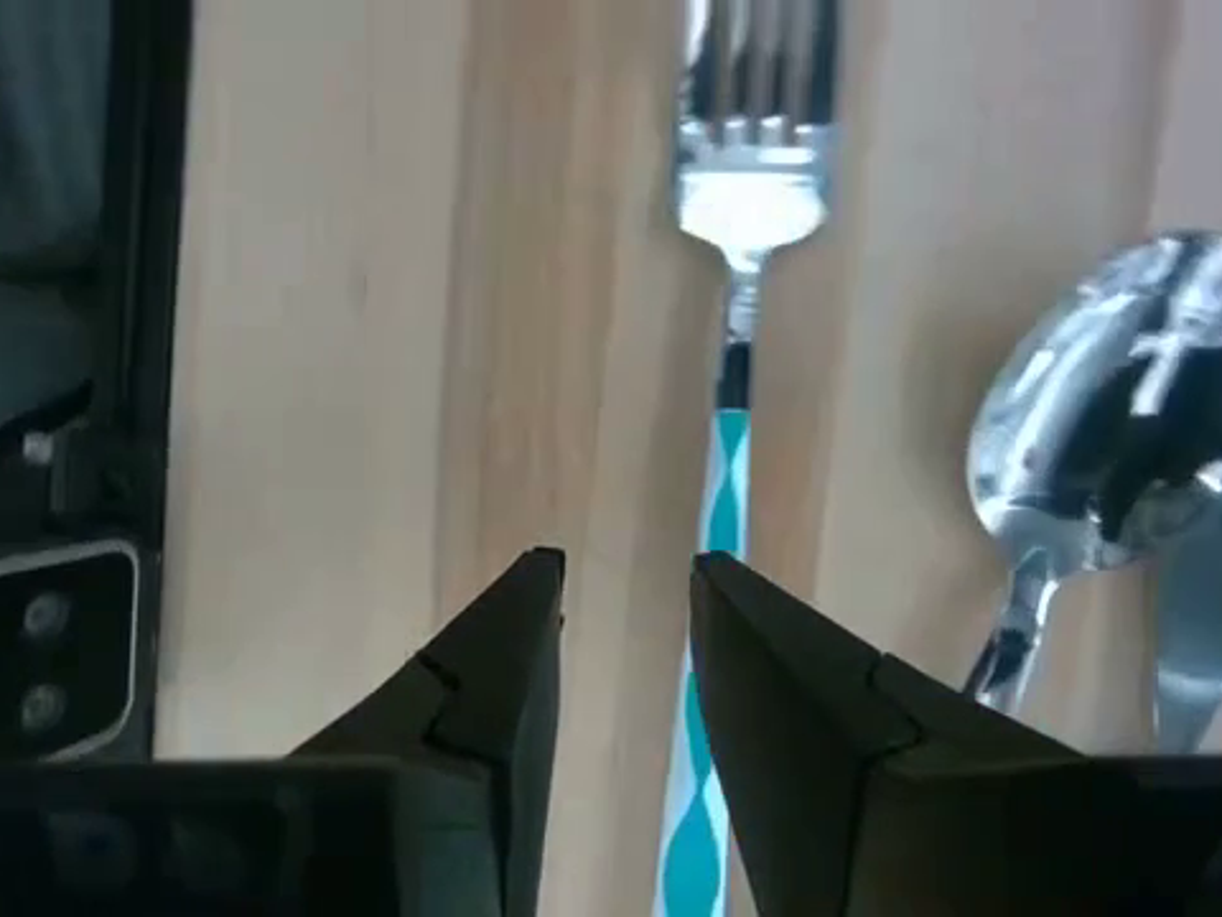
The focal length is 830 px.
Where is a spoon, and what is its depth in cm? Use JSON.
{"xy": [1131, 385], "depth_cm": 12.6}
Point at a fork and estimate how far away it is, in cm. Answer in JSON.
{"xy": [757, 131], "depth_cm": 14.8}
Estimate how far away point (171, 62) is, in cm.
17.6
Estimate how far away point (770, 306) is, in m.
0.15
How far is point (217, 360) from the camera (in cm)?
17.9
